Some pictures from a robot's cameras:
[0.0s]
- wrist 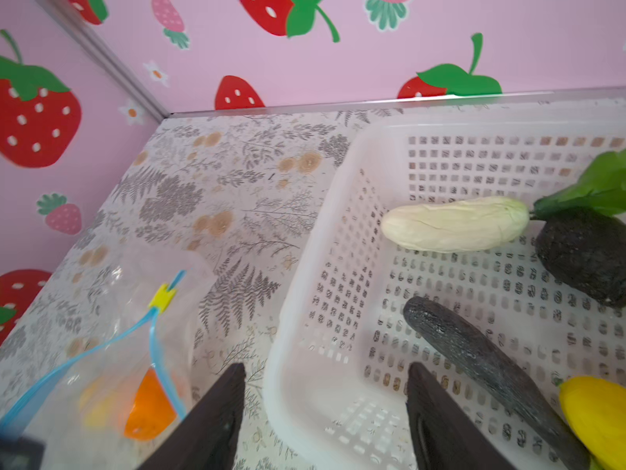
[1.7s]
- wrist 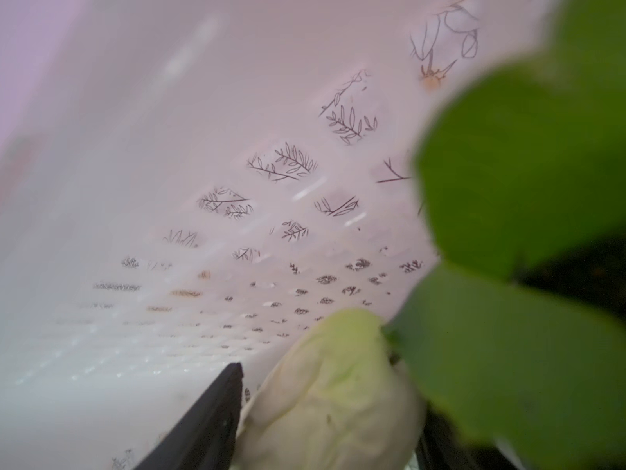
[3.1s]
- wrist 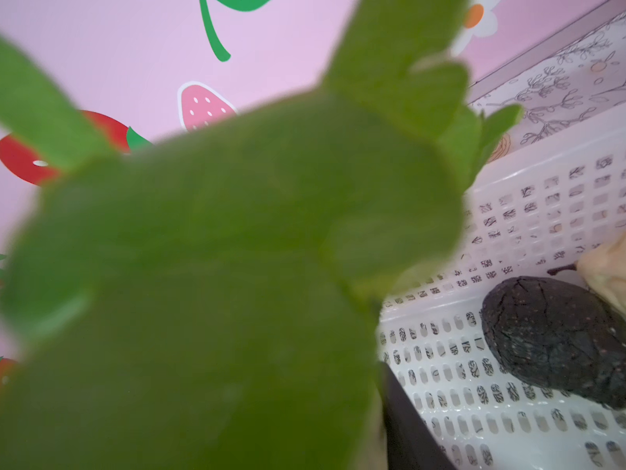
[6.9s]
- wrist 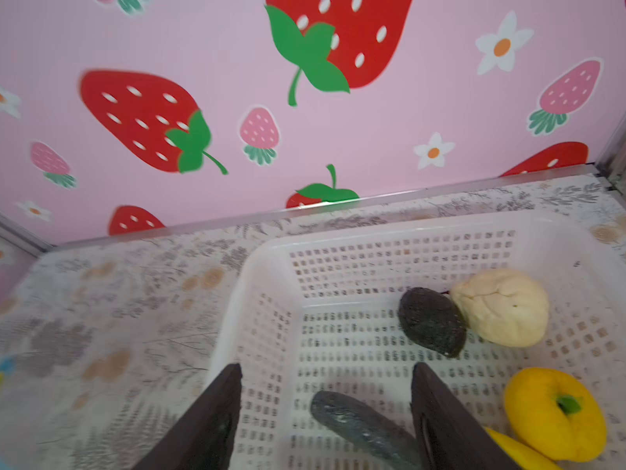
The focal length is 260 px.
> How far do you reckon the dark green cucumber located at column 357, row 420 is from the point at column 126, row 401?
13 inches
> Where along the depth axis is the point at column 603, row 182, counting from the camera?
14 inches
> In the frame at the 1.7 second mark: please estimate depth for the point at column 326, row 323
3 inches
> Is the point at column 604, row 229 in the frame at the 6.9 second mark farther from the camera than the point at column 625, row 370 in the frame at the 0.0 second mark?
yep
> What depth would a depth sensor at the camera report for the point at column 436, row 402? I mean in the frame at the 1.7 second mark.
3 inches
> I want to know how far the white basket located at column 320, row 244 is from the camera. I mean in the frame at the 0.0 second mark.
9 inches
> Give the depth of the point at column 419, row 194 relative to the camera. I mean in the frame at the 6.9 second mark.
18 inches
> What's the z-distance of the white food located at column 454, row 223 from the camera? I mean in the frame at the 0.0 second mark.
10 inches
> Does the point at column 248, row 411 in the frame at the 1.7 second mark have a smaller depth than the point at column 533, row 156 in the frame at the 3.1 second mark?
yep
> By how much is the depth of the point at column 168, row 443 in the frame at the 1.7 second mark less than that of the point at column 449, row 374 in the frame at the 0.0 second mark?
7 inches
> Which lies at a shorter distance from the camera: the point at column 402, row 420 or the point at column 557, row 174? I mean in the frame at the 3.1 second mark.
the point at column 402, row 420
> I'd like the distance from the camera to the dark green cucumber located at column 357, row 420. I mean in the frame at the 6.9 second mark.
10 inches
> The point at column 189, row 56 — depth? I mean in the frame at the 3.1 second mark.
10 inches
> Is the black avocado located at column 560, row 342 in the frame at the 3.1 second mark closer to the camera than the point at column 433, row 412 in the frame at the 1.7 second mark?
nope
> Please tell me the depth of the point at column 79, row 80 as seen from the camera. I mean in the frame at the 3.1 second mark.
10 inches
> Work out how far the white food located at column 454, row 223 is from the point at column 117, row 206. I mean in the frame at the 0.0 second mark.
26 inches
